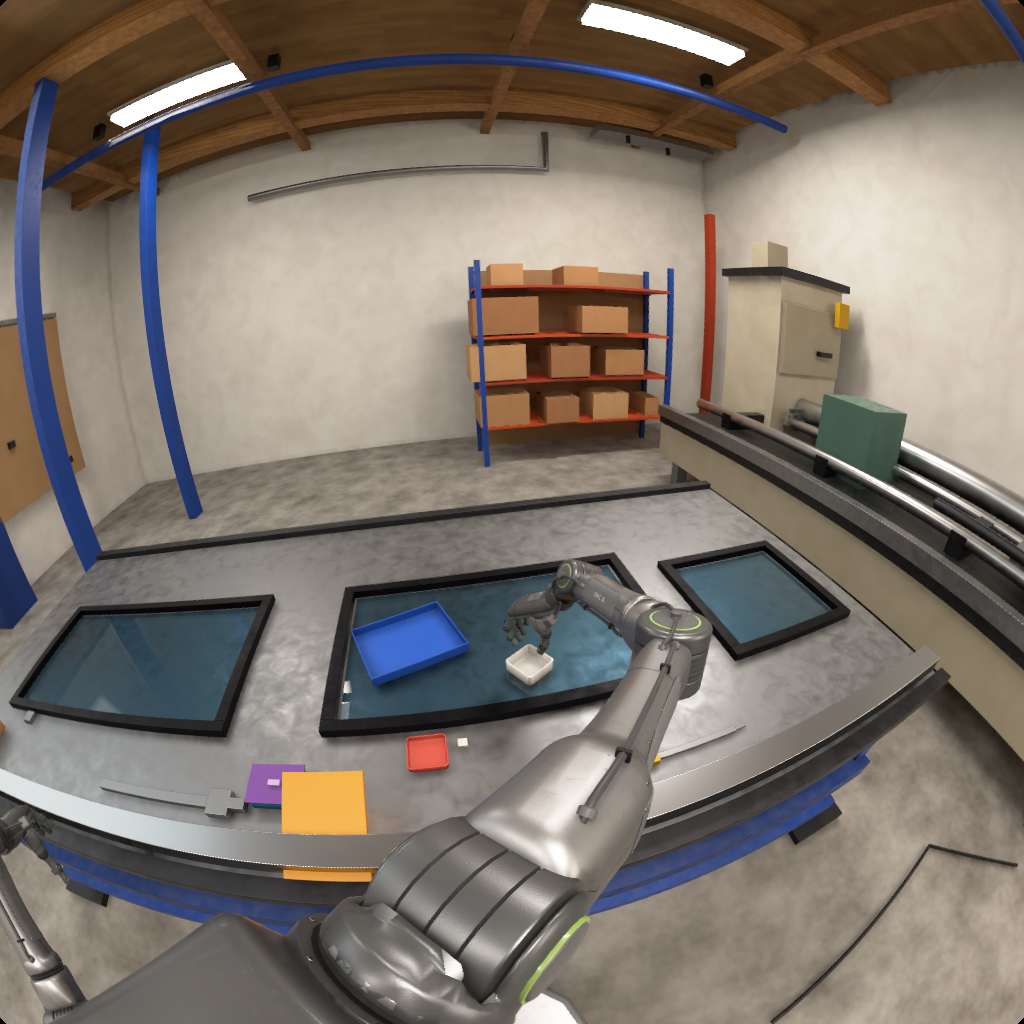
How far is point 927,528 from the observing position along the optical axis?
1798 mm

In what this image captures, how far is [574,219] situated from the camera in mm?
4999

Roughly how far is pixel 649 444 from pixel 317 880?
570.8cm

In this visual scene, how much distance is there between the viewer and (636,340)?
17.254ft

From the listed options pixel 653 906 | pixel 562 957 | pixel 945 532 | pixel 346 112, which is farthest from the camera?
pixel 346 112

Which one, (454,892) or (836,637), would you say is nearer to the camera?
(454,892)

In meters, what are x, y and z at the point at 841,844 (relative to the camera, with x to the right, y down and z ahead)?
(1.324, 1.337, 1.008)

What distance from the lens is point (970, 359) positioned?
2.021m

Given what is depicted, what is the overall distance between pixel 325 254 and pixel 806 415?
19.322ft

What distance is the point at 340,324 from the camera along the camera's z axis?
506.5 cm

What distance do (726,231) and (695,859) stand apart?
22.772ft

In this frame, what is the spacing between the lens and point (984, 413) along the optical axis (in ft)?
6.545

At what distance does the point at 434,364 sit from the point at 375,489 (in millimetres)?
2110

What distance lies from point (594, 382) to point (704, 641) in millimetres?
5329

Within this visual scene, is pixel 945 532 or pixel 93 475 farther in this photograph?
pixel 93 475

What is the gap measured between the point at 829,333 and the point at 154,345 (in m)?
6.725

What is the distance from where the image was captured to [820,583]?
4.232ft

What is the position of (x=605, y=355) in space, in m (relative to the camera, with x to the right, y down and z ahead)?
(1.070, -1.791, 4.669)

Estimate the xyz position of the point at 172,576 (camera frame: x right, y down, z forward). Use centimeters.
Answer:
(-146.5, 27.8, 145.9)

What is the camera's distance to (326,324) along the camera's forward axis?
5021mm

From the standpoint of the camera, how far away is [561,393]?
4.958 m

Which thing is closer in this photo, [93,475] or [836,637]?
[836,637]

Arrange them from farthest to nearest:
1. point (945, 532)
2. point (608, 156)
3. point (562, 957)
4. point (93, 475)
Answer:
point (608, 156) > point (93, 475) > point (945, 532) > point (562, 957)
